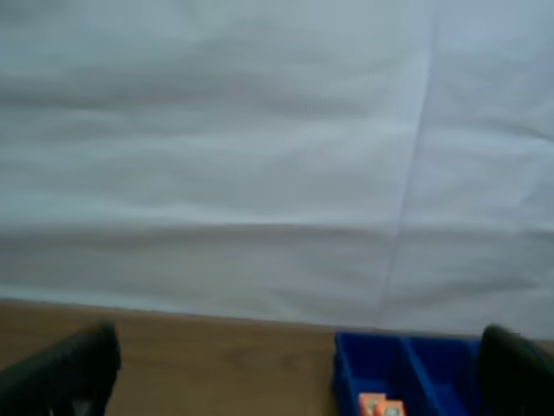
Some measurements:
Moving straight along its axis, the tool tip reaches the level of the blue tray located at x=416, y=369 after 10.3 in.
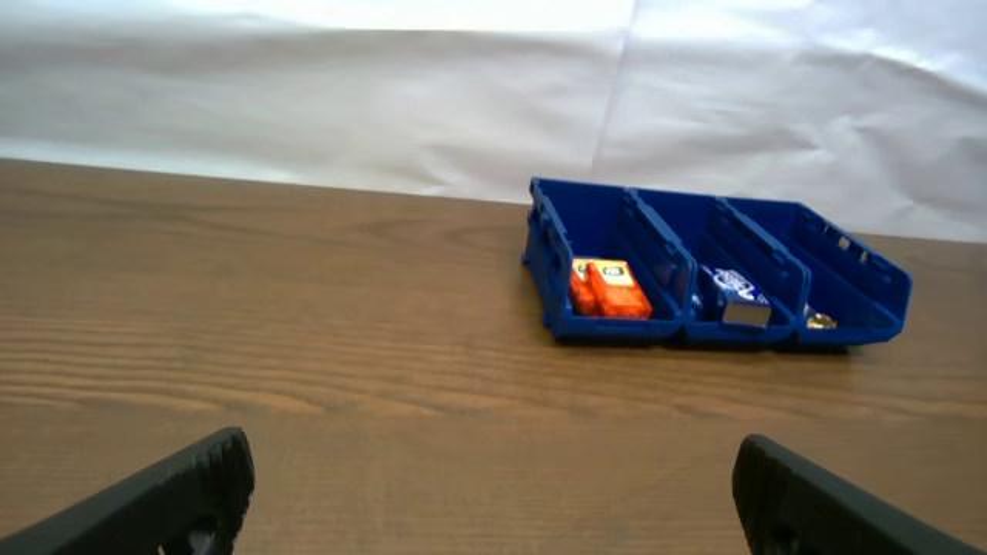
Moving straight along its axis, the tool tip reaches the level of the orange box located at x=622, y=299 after 10.8 in.
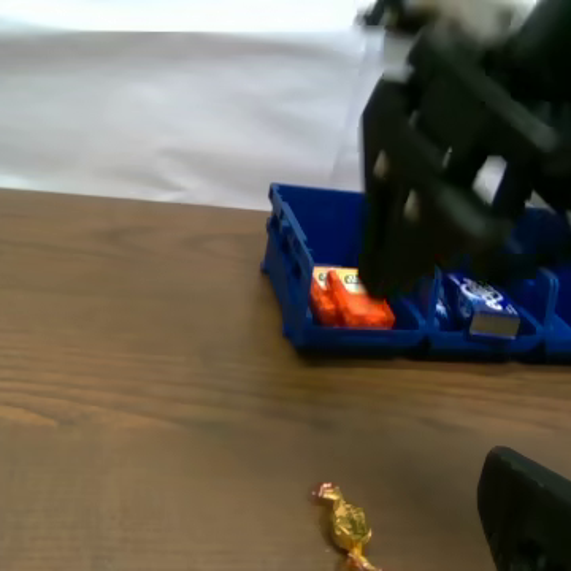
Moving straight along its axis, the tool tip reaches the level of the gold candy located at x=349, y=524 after 4.6 in.
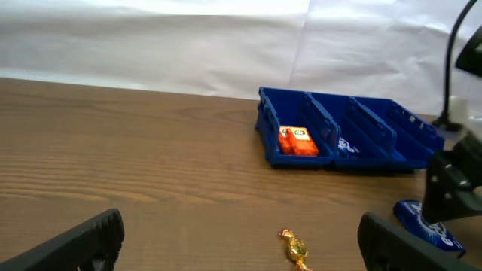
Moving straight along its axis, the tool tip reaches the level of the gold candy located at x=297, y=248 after 4.6 in.
